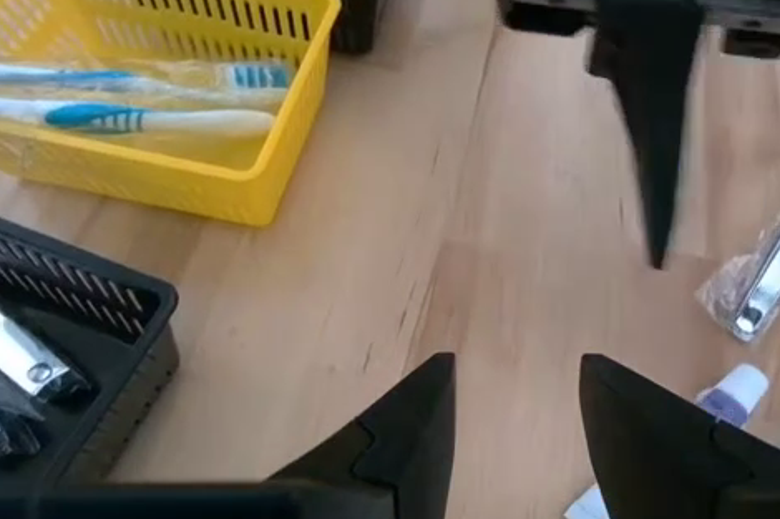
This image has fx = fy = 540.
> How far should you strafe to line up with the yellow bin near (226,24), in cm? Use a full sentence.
For the fingers to line up with the yellow bin near (226,24), the hand should shift 13.2 cm to the left.
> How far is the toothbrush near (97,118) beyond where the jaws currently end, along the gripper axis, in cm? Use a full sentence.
The fingertips would draw level with the toothbrush near (97,118) after a forward move of 12.5 cm.
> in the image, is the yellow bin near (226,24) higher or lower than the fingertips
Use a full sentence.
In the image, the yellow bin near (226,24) appears higher than the fingertips.
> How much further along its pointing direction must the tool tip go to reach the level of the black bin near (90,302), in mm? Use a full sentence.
The gripper's remaining advance to be level with the black bin near (90,302) is 92 mm.
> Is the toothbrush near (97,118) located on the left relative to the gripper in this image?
yes
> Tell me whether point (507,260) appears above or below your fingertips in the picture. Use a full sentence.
In the picture, point (507,260) is above the fingertips.
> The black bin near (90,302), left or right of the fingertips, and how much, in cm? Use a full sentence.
The left/right gap between the gripper fingers and the black bin near (90,302) measures 15.6 cm to the left.
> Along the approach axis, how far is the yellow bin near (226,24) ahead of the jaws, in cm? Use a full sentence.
Looking down the gripper's axis, the fingertips are behind the yellow bin near (226,24) by 19.3 cm.
